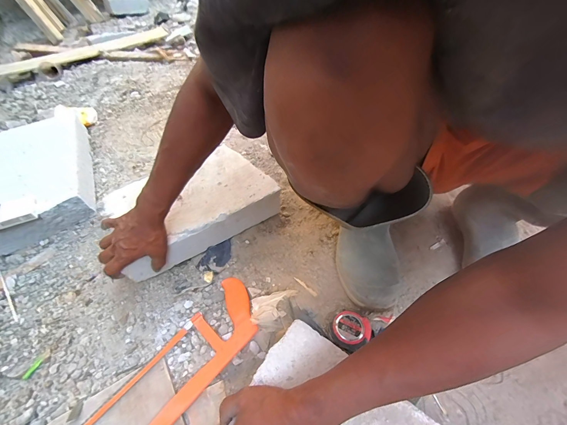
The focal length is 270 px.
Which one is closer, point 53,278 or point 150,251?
point 150,251

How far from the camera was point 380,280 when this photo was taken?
45.1 centimetres

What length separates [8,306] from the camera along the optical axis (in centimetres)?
51.3

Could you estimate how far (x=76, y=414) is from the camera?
1.301 ft

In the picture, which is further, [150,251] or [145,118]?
[145,118]

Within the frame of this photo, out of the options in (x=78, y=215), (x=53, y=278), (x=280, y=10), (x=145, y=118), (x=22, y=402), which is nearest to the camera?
(x=280, y=10)

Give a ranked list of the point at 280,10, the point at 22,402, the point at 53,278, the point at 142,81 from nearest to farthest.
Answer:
the point at 280,10
the point at 22,402
the point at 53,278
the point at 142,81

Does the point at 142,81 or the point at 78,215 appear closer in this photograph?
the point at 78,215

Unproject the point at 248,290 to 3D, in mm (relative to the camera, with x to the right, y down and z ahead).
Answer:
(-65, 145, 511)

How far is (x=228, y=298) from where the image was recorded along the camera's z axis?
49.2 cm

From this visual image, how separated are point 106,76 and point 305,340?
116.6 centimetres

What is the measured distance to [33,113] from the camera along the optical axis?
92.2cm

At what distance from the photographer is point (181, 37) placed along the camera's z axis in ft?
3.955

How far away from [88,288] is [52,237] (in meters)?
0.166

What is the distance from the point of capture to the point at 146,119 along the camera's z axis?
854 millimetres

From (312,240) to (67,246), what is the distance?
535mm

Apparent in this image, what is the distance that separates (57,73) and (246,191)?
108.2cm

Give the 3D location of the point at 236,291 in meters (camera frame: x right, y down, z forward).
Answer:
(-0.086, 0.146, 0.501)

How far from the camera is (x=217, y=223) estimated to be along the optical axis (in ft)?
1.731

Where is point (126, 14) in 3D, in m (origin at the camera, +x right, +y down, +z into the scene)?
(-0.880, -1.113, 1.538)

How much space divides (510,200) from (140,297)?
0.666 m

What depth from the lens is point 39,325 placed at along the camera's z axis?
502mm

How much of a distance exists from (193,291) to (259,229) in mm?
182
